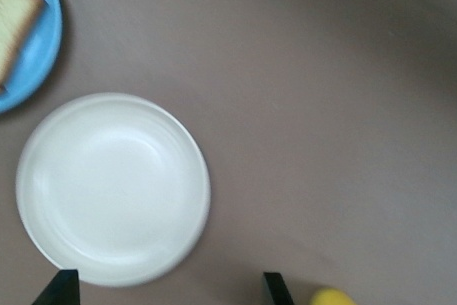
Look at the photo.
Would you mind estimating how wide the plate located at (112, 178) is? -> 0.21 meters
